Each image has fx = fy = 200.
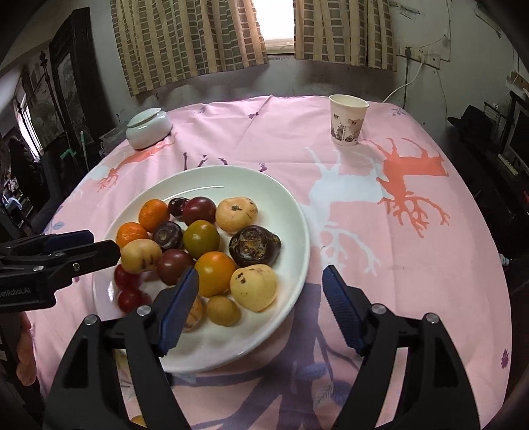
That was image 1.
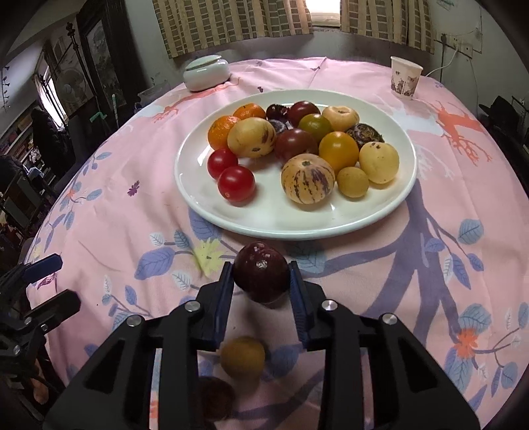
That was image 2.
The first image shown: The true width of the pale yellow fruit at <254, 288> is 3.8 centimeters.
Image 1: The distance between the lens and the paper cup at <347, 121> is 29.6 centimeters.
